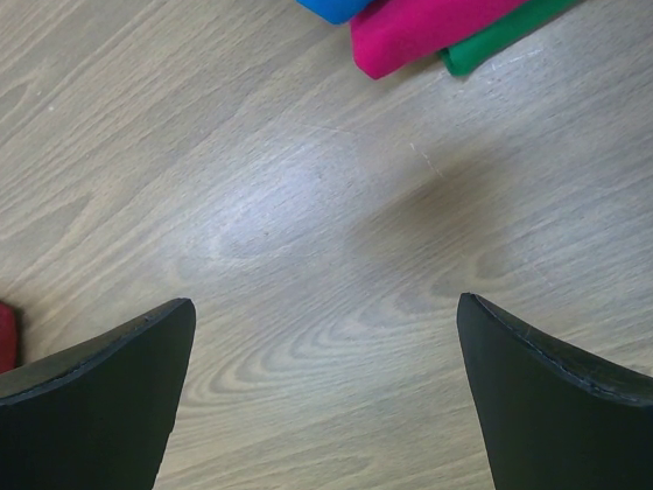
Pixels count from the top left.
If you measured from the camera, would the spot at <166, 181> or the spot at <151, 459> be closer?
The spot at <151, 459>.

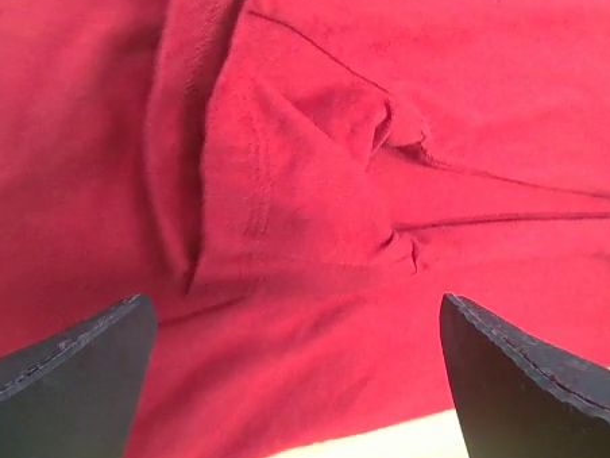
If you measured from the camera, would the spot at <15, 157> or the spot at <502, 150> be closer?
The spot at <15, 157>.

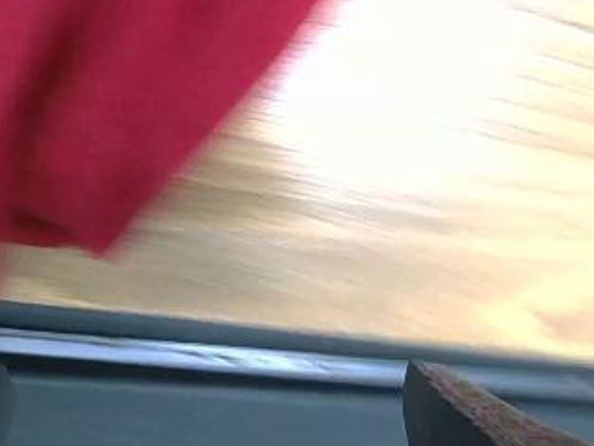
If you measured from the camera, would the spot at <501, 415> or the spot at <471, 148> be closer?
The spot at <501, 415>.

